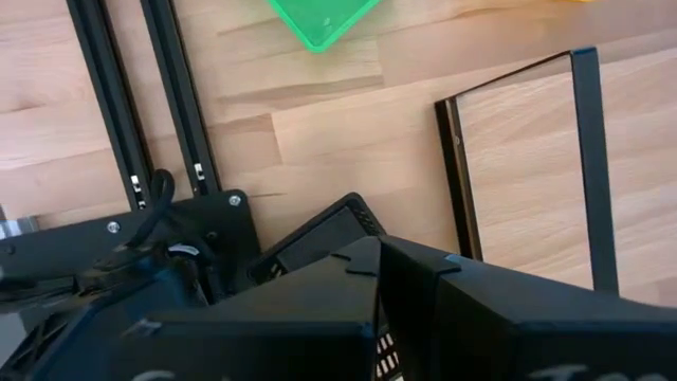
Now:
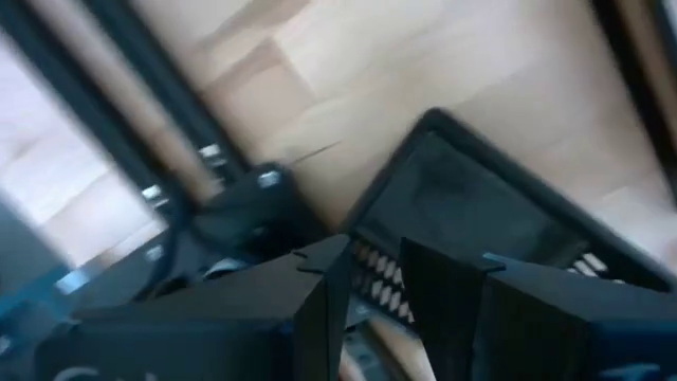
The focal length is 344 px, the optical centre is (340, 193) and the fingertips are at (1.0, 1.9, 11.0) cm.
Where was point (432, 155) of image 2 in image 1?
[342, 222]
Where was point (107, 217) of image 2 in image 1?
[69, 185]
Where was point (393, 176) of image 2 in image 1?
[312, 229]
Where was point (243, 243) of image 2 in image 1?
[202, 240]
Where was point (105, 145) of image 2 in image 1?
[115, 130]
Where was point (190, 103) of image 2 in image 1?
[199, 130]
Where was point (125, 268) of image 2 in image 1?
[73, 233]
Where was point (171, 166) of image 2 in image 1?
[158, 166]
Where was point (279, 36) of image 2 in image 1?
[275, 116]
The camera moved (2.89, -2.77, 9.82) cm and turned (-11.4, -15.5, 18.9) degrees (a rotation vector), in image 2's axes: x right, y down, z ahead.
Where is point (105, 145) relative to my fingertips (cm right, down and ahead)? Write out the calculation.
Match in image 1: (115, 130)
Lens distortion: small
Corrected for the turn = (115, 130) rotated by (11.4, 15.5, -18.9) degrees = (207, 126)
Parallax in x = 207 − 105 = 102 px
Pixels from centre = 207 − 340 = -133 px
Depth = (focal length × move right − pixels from centre × move ahead) ÷ parallax = (344 × 2.89 − (-133) × 9.82) ÷ 102 = (994.16 − (-1306.06)) ÷ 102 = 2300.22 ÷ 102 = 22.6 cm
Right of the camera ≈ -15.7 cm
Down from the camera ≈ -3.2 cm
Offset = (right, down, depth) − fingertips = (-15.7, -3.2, 22.6) − (1.0, 1.9, 11.0) = (-16.7, -5.1, 11.6) cm
Is that point where the fingertips would close? no
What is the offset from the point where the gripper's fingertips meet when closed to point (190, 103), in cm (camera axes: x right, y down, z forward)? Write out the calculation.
Match in image 1: (199, 130)
Lens distortion: small
Corrected for the turn = (199, 130) rotated by (11.4, 15.5, -18.9) degrees = (271, 98)
Parallax in x = 271 − 190 = 81 px
Pixels from centre = 271 − 340 = -69 px
Depth = (focal length × move right − pixels from centre × move ahead) ÷ parallax = (344 × 2.89 − (-69) × 9.82) ÷ 81 = (994.16 − (-677.58)) ÷ 81 = 1671.74 ÷ 81 = 20.6 cm
Right of the camera = (x − centre x) × depth ÷ focal length = (190 − 340) × 20.6 ÷ 344 = -9.0 cm
Down from the camera = (y − centre y) × depth ÷ focal length = (103 − 193) × 20.6 ÷ 344 = -5.4 cm
Offset = (right, down, depth) − fingertips = (-9.0, -5.4, 20.6) − (1.0, 1.9, 11.0) = (-10.0, -7.3, 9.6) cm
Is that point where the fingertips would close? no
